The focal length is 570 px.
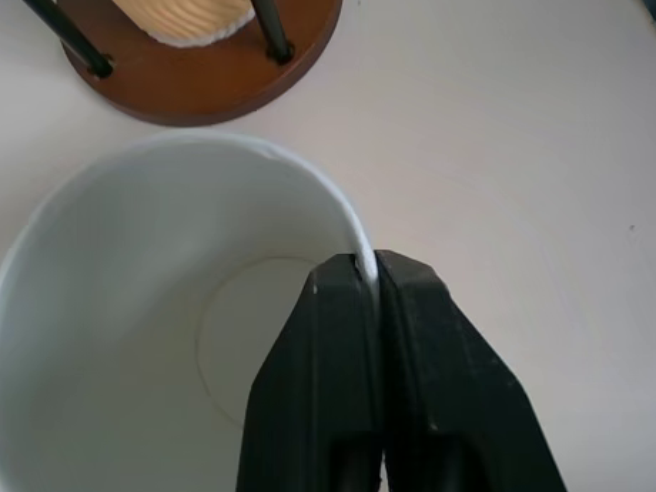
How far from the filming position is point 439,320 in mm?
72

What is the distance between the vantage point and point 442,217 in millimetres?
184

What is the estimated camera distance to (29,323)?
9.5cm

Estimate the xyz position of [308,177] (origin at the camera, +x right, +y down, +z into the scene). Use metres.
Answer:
(-0.003, -0.011, 0.093)

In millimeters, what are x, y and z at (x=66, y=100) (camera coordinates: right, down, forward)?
(-98, -55, 205)

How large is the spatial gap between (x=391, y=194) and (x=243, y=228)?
0.217 ft

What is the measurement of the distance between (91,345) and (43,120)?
0.13m

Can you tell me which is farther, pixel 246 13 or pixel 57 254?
pixel 246 13

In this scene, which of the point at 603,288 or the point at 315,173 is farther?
the point at 603,288

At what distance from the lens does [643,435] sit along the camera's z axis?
0.17 m

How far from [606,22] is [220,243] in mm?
151

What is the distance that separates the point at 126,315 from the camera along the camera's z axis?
126 millimetres

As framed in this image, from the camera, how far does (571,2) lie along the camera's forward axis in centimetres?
19.3

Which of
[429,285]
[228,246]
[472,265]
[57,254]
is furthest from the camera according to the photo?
[472,265]

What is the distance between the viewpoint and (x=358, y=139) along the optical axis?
0.629 feet

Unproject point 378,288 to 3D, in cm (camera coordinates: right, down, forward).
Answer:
(0.7, 0.6, 8.4)

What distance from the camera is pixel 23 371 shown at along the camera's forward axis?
0.09 meters

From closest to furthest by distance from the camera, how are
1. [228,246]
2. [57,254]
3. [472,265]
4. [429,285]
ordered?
[429,285], [57,254], [228,246], [472,265]

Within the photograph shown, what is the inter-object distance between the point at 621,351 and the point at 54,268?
15.8 centimetres

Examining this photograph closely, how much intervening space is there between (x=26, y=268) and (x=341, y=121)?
12.4 cm

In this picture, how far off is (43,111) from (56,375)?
5.51 inches

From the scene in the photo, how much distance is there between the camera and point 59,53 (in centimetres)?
20.8
